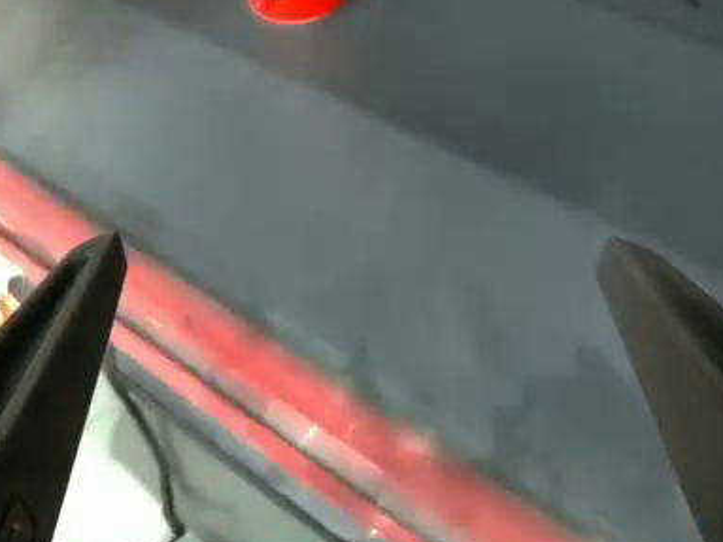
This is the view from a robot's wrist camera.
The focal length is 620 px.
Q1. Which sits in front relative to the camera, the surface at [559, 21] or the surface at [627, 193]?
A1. The surface at [627, 193]

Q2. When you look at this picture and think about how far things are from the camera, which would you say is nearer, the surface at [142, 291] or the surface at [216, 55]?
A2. The surface at [142, 291]

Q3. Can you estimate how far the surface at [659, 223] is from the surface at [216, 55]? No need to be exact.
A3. 276 mm

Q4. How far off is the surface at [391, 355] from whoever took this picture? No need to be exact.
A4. 293 mm

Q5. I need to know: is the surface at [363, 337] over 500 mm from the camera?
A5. No

